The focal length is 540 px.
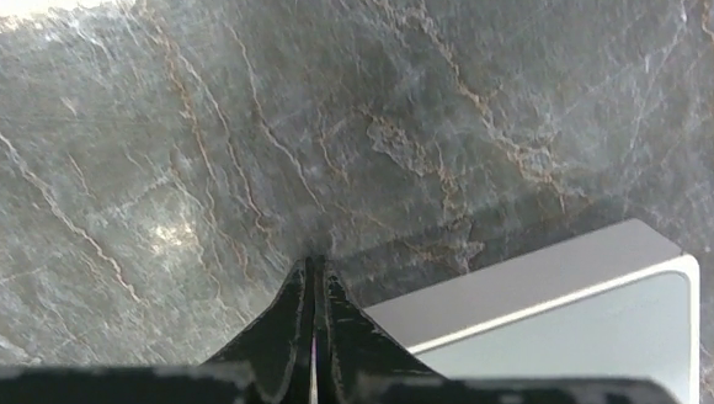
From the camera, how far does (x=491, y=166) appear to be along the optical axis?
0.15 m

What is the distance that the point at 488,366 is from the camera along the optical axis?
14.4 centimetres

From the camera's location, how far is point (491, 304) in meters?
0.14

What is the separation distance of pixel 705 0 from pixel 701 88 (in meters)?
0.02

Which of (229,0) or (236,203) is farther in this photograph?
(236,203)

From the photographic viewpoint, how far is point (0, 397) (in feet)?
0.10

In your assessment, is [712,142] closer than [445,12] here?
No

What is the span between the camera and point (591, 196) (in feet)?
0.51

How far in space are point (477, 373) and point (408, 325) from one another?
0.072 ft

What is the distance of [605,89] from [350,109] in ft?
0.22

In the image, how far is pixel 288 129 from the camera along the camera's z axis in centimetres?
13.3

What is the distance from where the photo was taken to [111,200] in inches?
5.23

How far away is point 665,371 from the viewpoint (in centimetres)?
15.9

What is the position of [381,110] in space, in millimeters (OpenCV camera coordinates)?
(6, -23, 135)

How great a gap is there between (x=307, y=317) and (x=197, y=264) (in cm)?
5.5

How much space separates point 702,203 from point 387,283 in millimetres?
97

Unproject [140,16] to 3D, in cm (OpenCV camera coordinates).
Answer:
(-4.9, -4.2, 11.7)

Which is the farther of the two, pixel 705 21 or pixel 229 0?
pixel 705 21

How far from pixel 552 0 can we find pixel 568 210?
5.8 centimetres

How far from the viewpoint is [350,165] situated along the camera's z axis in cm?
14.0

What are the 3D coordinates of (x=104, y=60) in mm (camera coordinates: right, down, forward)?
(-58, -32, 119)
